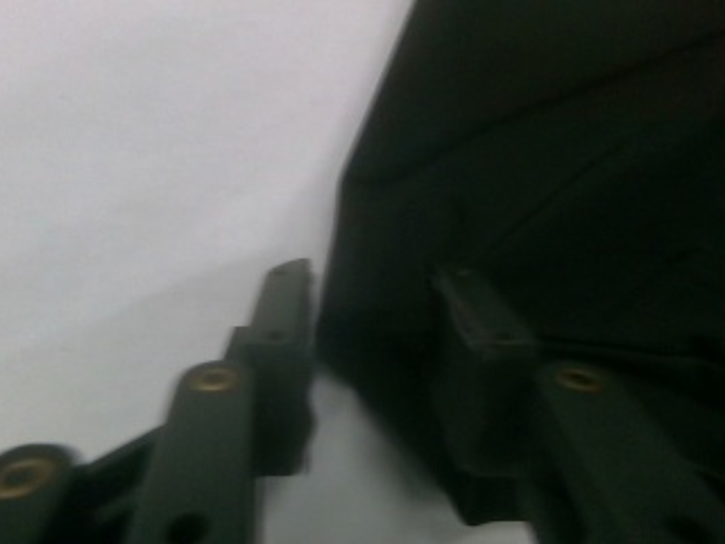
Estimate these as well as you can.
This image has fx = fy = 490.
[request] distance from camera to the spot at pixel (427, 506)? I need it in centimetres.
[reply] 10
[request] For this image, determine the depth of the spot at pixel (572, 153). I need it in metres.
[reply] 0.14
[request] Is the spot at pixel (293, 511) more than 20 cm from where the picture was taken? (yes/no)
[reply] No.
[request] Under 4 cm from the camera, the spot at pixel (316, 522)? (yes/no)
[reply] No.
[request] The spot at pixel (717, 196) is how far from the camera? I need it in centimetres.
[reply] 15
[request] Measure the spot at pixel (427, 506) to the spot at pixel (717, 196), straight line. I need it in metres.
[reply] 0.13
